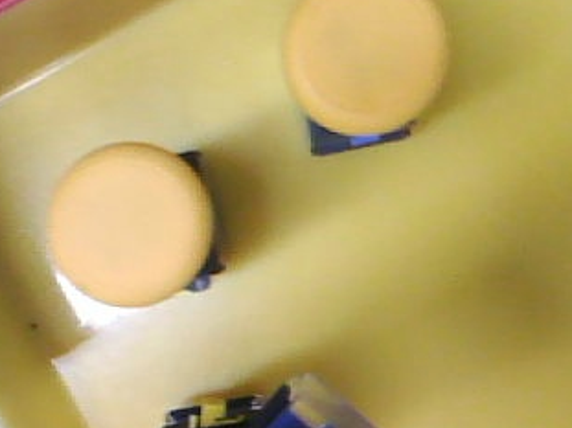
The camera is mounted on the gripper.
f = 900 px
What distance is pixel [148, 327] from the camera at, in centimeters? 28.4 centimeters
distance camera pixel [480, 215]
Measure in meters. 0.285 meters
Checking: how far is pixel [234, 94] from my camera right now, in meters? 0.285 meters
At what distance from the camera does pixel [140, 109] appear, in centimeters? 28.5 centimeters
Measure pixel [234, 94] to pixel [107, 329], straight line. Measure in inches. 3.3 inches
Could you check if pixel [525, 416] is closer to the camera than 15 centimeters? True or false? false
